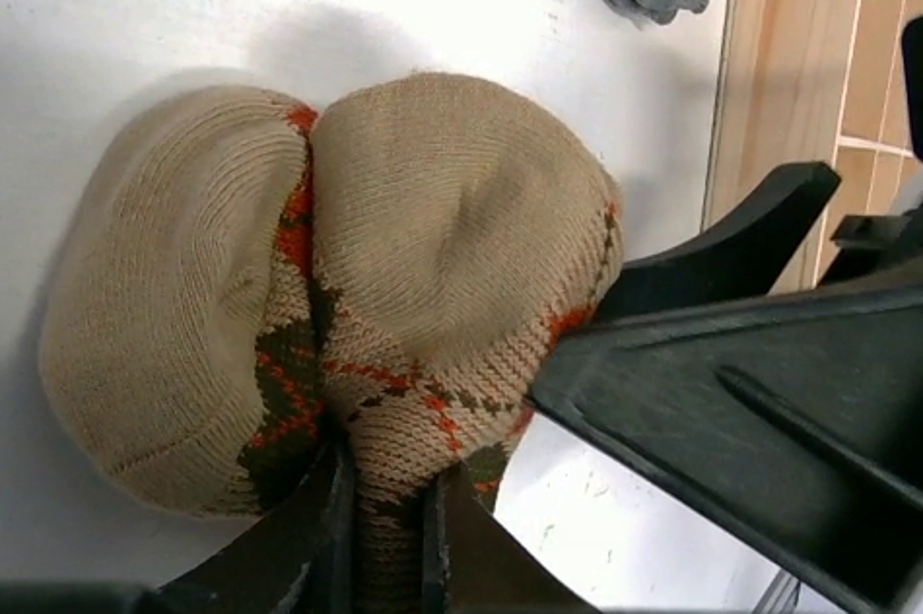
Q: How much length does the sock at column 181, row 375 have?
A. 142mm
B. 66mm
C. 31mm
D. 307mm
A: B. 66mm
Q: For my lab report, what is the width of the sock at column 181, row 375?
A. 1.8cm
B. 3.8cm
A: B. 3.8cm
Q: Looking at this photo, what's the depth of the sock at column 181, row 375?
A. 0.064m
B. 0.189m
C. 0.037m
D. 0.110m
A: D. 0.110m
